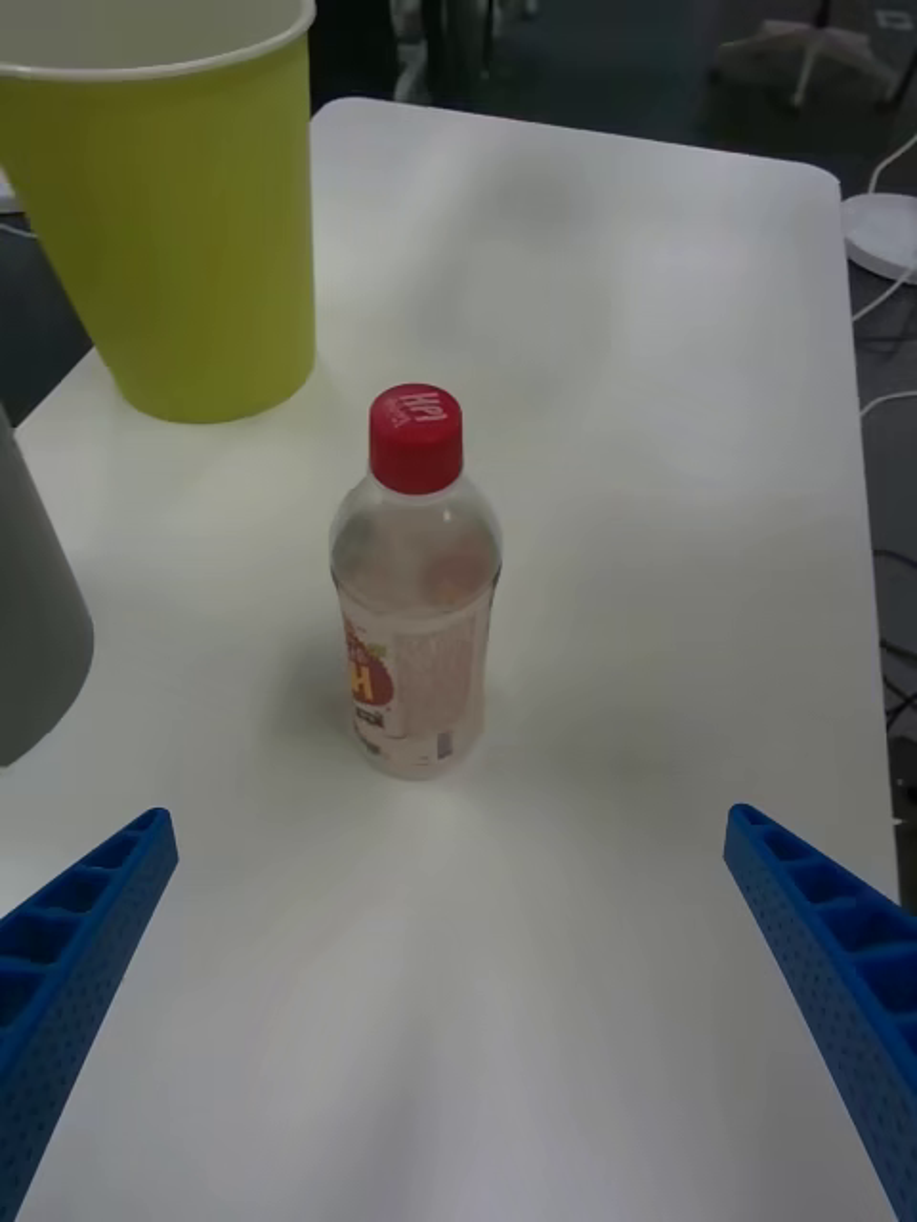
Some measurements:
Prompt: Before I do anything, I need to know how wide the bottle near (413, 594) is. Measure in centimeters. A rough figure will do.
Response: 6 cm

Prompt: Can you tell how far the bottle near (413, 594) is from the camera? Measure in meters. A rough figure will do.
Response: 0.27 m

